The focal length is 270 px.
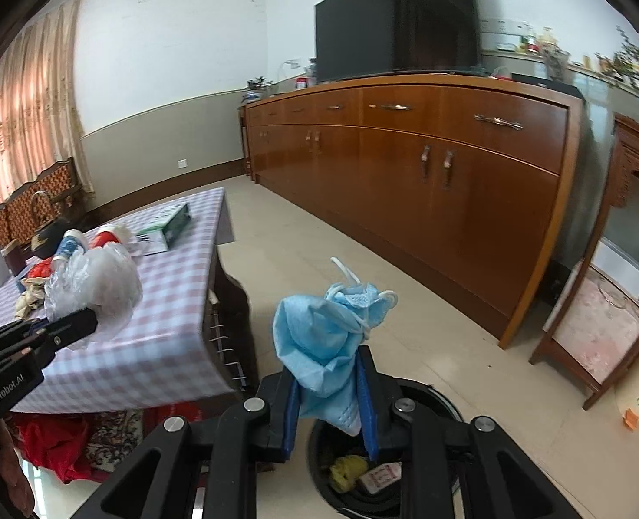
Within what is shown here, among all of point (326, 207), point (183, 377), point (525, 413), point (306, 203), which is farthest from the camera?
point (306, 203)

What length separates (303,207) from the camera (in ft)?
5.44

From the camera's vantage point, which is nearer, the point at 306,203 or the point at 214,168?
the point at 306,203

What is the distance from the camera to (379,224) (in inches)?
42.41

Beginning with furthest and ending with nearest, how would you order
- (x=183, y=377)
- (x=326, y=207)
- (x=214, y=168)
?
(x=214, y=168) → (x=326, y=207) → (x=183, y=377)

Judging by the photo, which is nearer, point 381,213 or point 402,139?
point 402,139

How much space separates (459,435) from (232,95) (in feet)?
9.66

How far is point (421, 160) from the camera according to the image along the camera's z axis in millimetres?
776

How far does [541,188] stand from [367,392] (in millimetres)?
680

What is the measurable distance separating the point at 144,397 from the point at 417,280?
959 millimetres

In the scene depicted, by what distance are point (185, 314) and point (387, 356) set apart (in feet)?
2.01

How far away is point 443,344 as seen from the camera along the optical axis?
71.7 centimetres

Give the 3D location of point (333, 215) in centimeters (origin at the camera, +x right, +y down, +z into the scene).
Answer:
(7.3, -22.8, 137.6)

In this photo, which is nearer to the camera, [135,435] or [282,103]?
[135,435]

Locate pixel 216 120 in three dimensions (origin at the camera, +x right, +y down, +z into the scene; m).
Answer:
(-1.043, -1.430, 2.305)

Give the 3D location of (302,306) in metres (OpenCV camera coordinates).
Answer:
(-0.006, 0.018, 0.101)

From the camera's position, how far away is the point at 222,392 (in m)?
0.26

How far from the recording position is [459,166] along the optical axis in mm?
660

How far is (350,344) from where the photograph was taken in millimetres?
105

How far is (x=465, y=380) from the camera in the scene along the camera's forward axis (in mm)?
598

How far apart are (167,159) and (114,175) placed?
0.59 metres

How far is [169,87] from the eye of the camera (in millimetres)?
1894

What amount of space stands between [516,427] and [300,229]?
1306 millimetres
